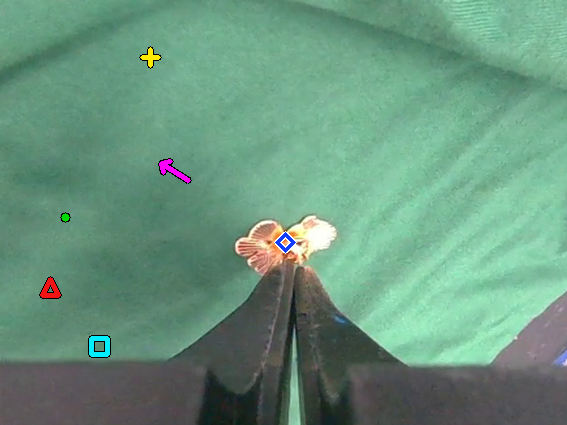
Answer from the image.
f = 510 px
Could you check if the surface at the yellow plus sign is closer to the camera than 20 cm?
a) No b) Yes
b)
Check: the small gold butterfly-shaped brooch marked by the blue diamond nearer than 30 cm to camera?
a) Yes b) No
a)
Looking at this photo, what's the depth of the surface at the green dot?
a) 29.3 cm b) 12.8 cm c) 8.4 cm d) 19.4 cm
b)
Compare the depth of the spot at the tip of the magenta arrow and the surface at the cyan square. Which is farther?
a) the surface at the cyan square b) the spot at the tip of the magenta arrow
a)
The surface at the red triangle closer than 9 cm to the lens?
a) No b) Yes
a)
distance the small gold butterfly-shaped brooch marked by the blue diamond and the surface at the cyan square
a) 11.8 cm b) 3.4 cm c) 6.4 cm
c)
